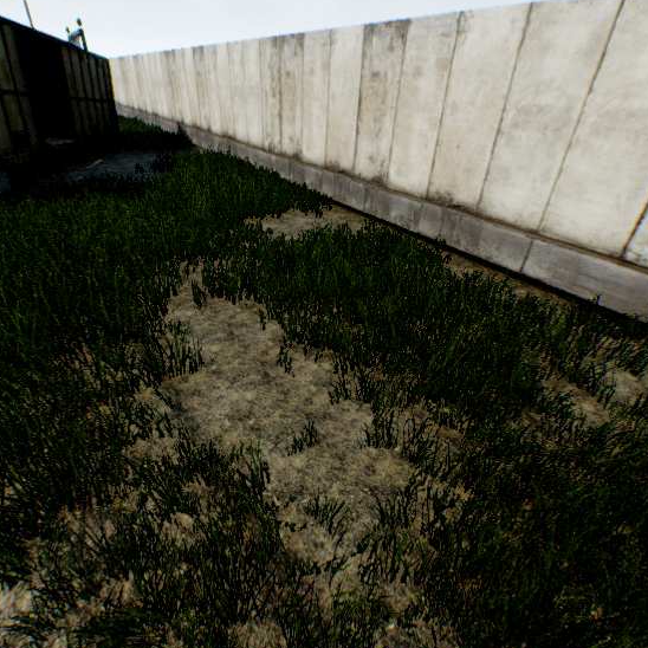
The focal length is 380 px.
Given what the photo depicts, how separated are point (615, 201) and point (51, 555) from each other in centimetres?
732

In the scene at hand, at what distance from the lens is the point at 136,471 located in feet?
9.41

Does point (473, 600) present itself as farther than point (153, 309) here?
No

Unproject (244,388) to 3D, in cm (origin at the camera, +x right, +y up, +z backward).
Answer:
(-87, -71, -405)

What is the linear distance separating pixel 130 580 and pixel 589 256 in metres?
6.76

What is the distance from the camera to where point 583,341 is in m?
4.43

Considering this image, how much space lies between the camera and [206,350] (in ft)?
15.1

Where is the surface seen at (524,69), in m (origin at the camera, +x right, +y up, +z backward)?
(2.98, 3.78, -5.94)

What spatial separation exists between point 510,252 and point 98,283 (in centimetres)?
662

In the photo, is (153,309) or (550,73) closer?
(153,309)

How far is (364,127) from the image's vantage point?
894 cm

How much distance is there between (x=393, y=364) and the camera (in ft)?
14.9

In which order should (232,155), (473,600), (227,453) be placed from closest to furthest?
(473,600) < (227,453) < (232,155)

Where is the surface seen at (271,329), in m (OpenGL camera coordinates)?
(-0.72, -0.08, -5.09)

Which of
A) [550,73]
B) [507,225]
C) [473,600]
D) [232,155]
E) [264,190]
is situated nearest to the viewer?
[473,600]

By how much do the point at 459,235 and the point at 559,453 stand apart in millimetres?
5105

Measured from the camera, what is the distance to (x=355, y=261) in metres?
6.36

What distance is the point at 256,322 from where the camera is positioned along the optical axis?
523cm

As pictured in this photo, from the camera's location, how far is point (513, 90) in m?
6.14

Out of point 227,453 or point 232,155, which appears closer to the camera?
point 227,453

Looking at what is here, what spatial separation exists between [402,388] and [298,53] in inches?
393

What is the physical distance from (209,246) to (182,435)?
4.75 metres

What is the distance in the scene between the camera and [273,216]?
30.5ft
